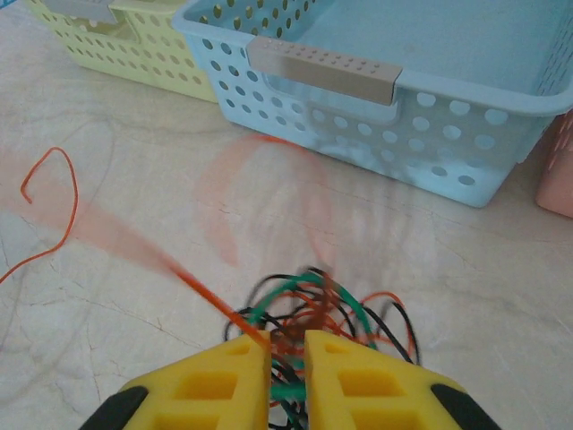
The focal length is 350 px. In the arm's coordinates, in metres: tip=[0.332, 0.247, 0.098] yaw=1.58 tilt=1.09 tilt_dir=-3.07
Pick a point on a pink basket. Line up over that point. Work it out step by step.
Pink basket: at (556, 187)
Where the gripper would land: (311, 399)
Gap right in the picture ≈ 0.131 m
Gap up in the picture ≈ 0.088 m
Picture right, in the arm's axes = (cos(yaw), sin(yaw)) = (cos(1.58), sin(1.58)) = (-0.009, 1.000)
Picture up, in the arm's axes = (-sin(yaw), cos(yaw)) = (-1.000, -0.009)
Move = gap right × picture right + gap up × picture up = 0.131 × (-0.009, 1.000) + 0.088 × (-1.000, -0.009) = (-0.089, 0.130) m
Target = tip + move = (0.332, 0.247) + (-0.089, 0.130) = (0.243, 0.377) m
Length of the move = √((-0.089)² + 0.130²) = 0.158 m
Lined up before moving (within 0.02 m)? 0.158 ≥ 0.02, so no
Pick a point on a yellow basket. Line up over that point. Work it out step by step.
Yellow basket: at (140, 48)
Where the gripper would land: (311, 399)
Gap right in the picture ≈ -0.117 m
Gap up in the picture ≈ 0.242 m
Picture right, in the arm's axes = (cos(yaw), sin(yaw)) = (cos(1.58), sin(1.58)) = (-0.009, 1.000)
Picture up, in the arm's axes = (-sin(yaw), cos(yaw)) = (-1.000, -0.009)
Move = gap right × picture right + gap up × picture up = -0.117 × (-0.009, 1.000) + 0.242 × (-1.000, -0.009) = (-0.241, -0.119) m
Target = tip + move = (0.332, 0.247) + (-0.241, -0.119) = (0.091, 0.128) m
Length of the move = √((-0.241)² + (-0.119)²) = 0.269 m
Lined up before moving (within 0.02 m)? 0.269 ≥ 0.02, so no
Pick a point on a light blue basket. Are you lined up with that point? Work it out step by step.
Light blue basket: at (506, 98)
Where the gripper would land: (311, 399)
Gap right in the picture ≈ 0.086 m
Gap up in the picture ≈ 0.087 m
Picture right, in the arm's axes = (cos(yaw), sin(yaw)) = (cos(1.58), sin(1.58)) = (-0.009, 1.000)
Picture up, in the arm's axes = (-sin(yaw), cos(yaw)) = (-1.000, -0.009)
Move = gap right × picture right + gap up × picture up = 0.086 × (-0.009, 1.000) + 0.087 × (-1.000, -0.009) = (-0.088, 0.085) m
Target = tip + move = (0.332, 0.247) + (-0.088, 0.085) = (0.244, 0.332) m
Length of the move = √((-0.088)² + 0.085²) = 0.122 m
Lined up (within 0.02 m)? 0.122 ≥ 0.02, so no
